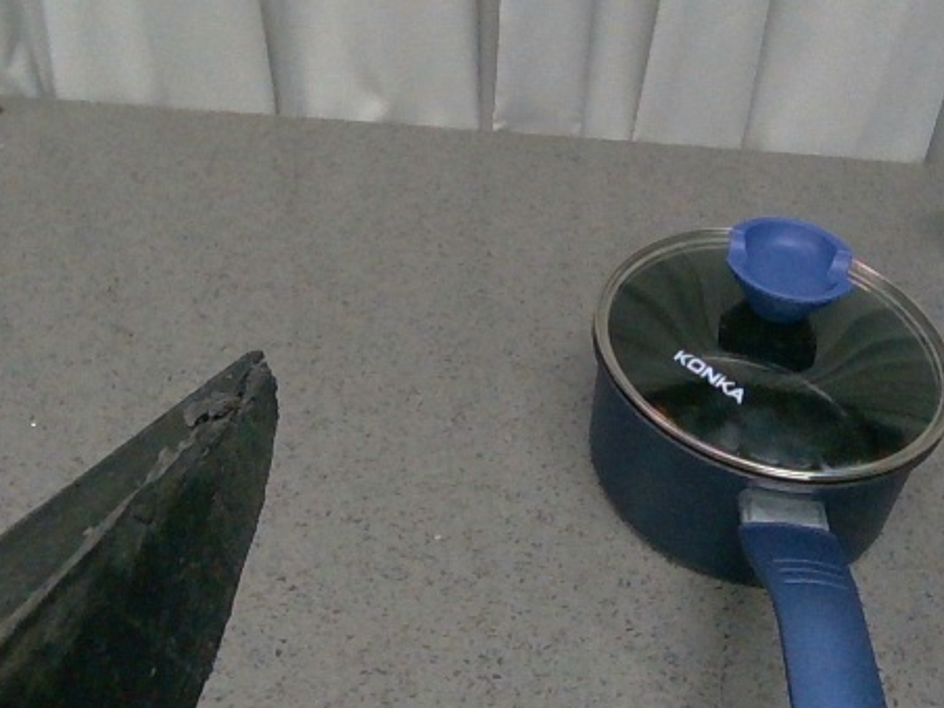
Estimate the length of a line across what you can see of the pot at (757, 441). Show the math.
Physical size ≈ 13.7 cm
Opposite edges: (592, 437), (892, 501)
Size in the image = √((892 − 592)² + (501 − 437)²) = 307 px
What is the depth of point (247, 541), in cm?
9.2
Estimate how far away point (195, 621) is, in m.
0.081
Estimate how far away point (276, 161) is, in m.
0.674
